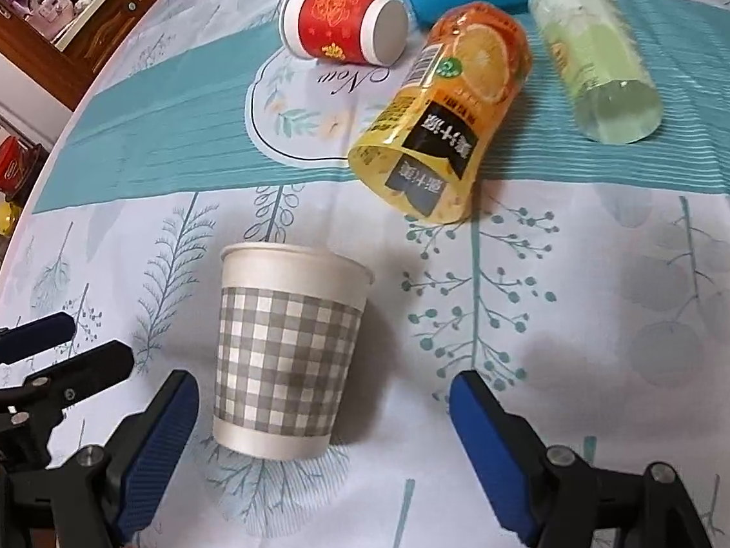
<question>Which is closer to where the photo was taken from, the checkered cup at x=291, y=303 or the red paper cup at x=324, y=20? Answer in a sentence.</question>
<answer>Between the checkered cup at x=291, y=303 and the red paper cup at x=324, y=20, the one closer to the camera is the checkered cup.</answer>
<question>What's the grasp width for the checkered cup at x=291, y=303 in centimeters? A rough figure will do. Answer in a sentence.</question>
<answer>The width across the checkered cup at x=291, y=303 works out to 6 cm.</answer>
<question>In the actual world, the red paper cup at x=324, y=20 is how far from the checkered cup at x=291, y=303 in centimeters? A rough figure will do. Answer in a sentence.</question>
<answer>As the crow flies, the red paper cup at x=324, y=20 to the checkered cup at x=291, y=303 is 21 cm.</answer>
